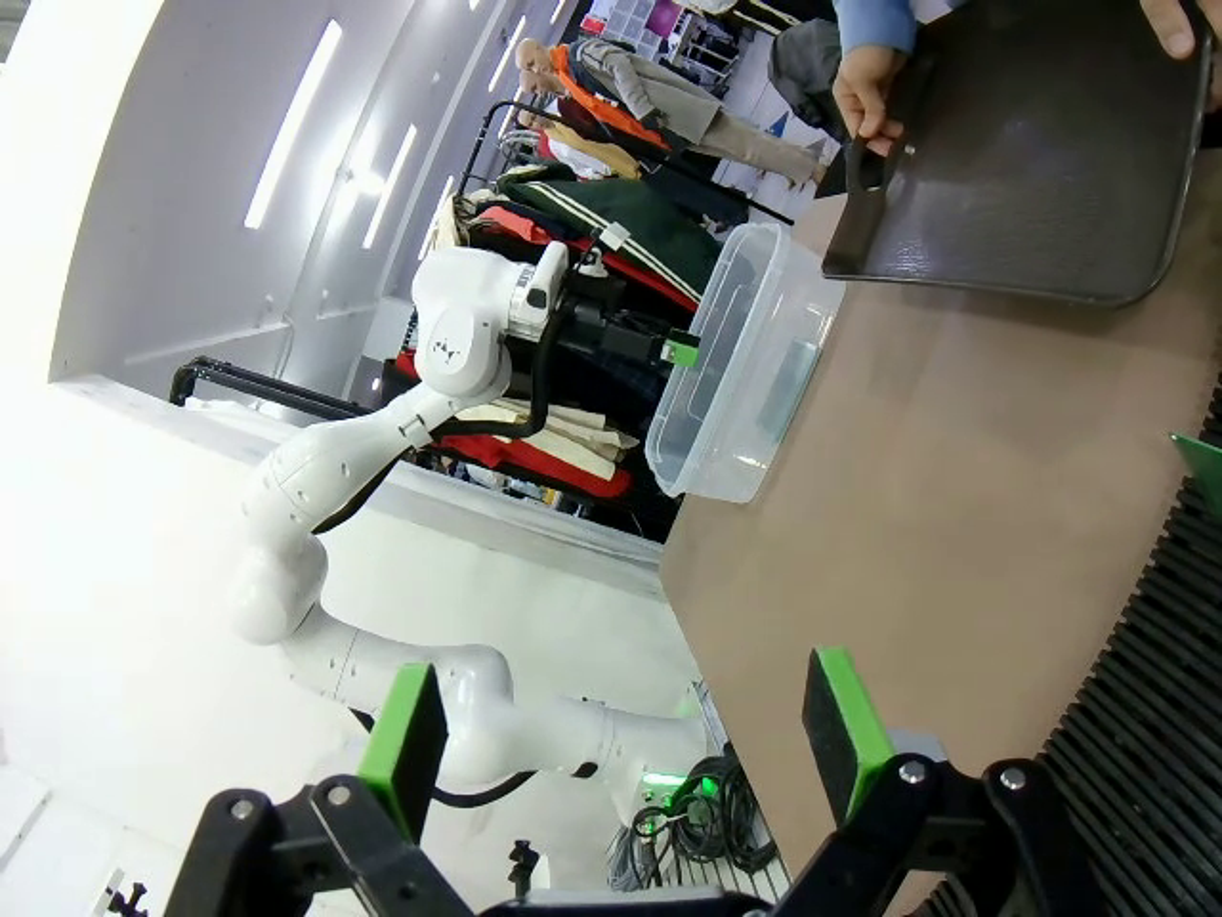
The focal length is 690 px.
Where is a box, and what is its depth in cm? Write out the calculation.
Location: (745, 365)
Edge pixels: (692, 494), (795, 243)
Size in pixels = sqrt((795 - 692)^2 + (494 - 243)^2) = 271 px
True size ≈ 29.2 cm
Distance from the camera = focal length * true size / size in pixels = 690 * 29.2 / 271 = 74.3 cm
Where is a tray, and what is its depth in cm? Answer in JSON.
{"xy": [1041, 155], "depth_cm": 41.2}
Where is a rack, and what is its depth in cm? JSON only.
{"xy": [1165, 709], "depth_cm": 22.4}
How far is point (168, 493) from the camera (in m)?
1.82
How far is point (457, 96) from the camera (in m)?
5.68
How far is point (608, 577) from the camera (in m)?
2.12
